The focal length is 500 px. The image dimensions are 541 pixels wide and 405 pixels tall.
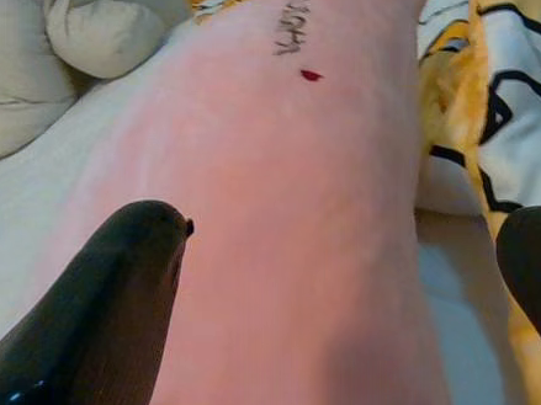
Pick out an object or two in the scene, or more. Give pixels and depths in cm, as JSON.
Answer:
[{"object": "pillow", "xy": [287, 222], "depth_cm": 17.0}]

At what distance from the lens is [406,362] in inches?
5.83

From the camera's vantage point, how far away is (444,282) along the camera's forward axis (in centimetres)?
25.4

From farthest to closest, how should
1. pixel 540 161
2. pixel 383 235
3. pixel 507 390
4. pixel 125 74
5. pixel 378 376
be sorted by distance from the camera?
pixel 125 74
pixel 540 161
pixel 507 390
pixel 383 235
pixel 378 376

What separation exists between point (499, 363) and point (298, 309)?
0.385 feet

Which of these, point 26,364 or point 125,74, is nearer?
point 26,364

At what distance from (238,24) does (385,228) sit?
0.494 feet

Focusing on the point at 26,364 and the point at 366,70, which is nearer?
the point at 26,364

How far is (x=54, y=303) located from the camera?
0.229 ft

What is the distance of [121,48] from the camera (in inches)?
38.82

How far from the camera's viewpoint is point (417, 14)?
30.2 cm

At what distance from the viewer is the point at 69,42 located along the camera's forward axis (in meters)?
0.995

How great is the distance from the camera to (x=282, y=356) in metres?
0.142

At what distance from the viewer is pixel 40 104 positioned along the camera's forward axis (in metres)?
1.042

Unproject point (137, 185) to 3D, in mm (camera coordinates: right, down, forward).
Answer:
(-53, -7, 207)

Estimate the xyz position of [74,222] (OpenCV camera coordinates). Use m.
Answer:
(-0.083, 0.008, 0.221)

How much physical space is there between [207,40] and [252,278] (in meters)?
0.163

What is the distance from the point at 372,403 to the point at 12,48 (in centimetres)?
105.8
